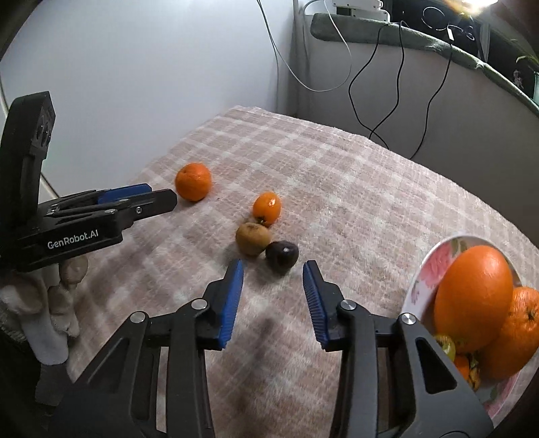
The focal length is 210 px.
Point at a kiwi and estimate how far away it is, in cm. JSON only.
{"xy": [253, 238], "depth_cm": 15.6}
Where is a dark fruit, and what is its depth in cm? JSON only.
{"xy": [281, 254], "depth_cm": 14.7}
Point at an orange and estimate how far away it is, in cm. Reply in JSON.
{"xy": [193, 178], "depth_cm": 19.2}
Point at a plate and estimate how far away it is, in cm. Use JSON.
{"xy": [427, 276], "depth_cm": 10.8}
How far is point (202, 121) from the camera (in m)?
0.343
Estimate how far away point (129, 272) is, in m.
0.155
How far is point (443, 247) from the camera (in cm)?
11.5
